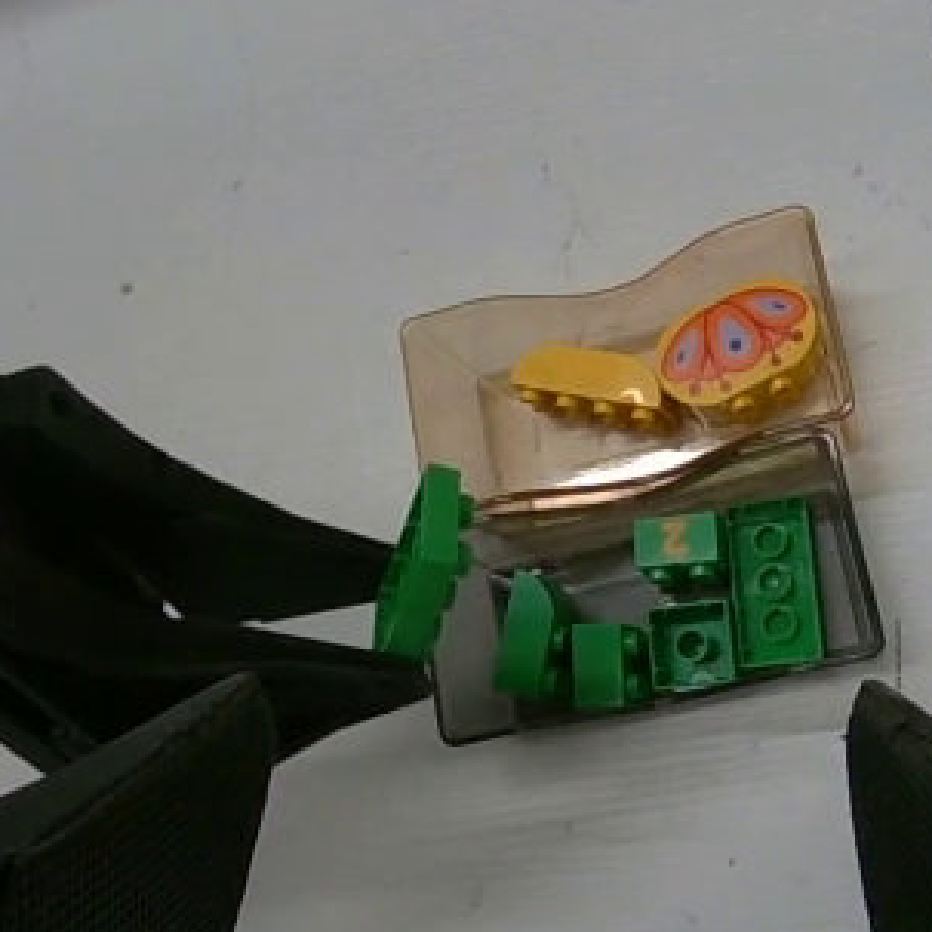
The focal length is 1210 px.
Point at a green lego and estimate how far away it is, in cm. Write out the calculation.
Position in the image: (779, 613)
Endpoints: (768, 501), (785, 667)
Size in the image = √((785 - 768)² + (667 - 501)²) = 167 px
Actual size ≈ 6.4 cm
Distance from the camera = focal length × actual size / size in the image = 1210 × 6.4 / 167 = 46.4 cm
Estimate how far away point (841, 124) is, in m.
0.494
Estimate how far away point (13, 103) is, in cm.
62.0
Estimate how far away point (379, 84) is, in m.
0.559
